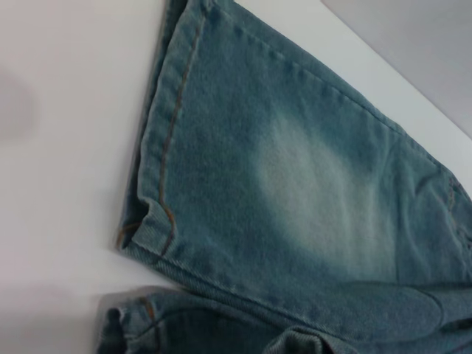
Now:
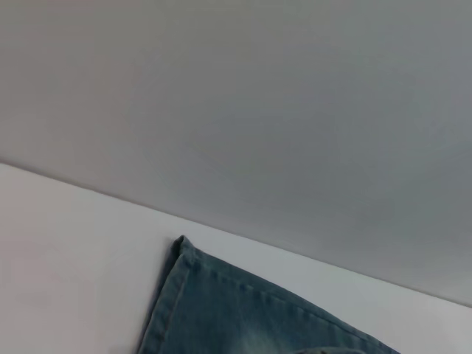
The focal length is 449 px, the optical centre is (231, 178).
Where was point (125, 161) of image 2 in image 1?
out of view
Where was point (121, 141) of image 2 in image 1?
out of view
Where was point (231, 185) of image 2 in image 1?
out of view
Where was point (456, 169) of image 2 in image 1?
out of view
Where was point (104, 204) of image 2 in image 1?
out of view
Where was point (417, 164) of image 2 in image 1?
out of view
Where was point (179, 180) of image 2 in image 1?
out of view
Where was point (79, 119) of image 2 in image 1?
out of view
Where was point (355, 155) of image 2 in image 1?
out of view
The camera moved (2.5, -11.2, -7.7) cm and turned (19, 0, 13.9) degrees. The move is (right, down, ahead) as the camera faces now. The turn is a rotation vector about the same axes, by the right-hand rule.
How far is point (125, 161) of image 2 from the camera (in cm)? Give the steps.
Match in image 1: out of view, so can't triangulate
Estimated depth ≈ 37.9 cm
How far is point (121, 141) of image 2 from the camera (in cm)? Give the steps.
Match in image 1: out of view, so can't triangulate
Estimated depth ≈ 36.1 cm
